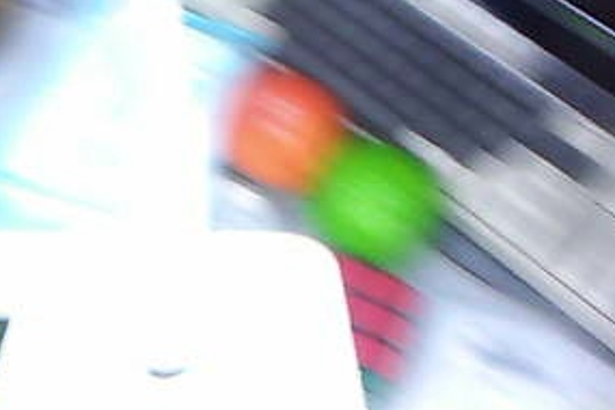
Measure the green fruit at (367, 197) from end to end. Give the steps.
Real size ~ 7.0 cm
Opposite edges: (326, 173), (431, 236)
Apparent size = sqrt((431 - 326)**2 + (236 - 173)**2) = 122 px
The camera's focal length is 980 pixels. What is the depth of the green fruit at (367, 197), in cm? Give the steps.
Depth = focal length * real size / apparent size = 980 * 7.0 / 122 = 56.2 cm
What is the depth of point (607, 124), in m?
0.63
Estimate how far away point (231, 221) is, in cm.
60.8
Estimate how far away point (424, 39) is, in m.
0.67
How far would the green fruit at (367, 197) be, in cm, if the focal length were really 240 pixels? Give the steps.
Depth = focal length * real size / apparent size = 240 * 7.0 / 122 = 13.8 cm
